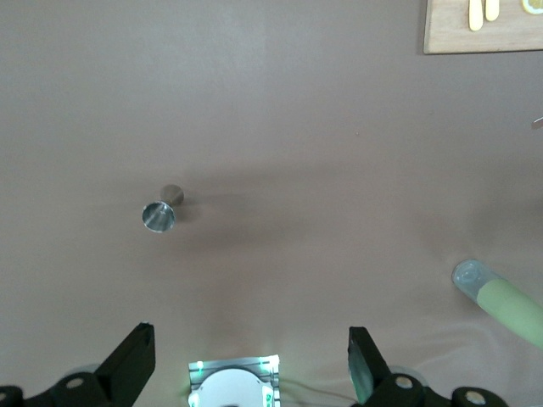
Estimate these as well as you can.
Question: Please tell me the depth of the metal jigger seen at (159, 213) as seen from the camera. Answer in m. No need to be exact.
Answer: approximately 0.48 m

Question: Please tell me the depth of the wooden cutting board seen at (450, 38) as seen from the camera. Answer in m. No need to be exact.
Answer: approximately 0.54 m

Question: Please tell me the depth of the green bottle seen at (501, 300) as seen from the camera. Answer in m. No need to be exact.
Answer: approximately 0.60 m

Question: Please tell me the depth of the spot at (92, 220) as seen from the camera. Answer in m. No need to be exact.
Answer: approximately 0.59 m

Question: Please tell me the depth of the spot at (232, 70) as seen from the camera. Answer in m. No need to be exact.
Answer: approximately 0.54 m

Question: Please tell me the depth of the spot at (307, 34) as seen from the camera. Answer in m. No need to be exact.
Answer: approximately 0.53 m

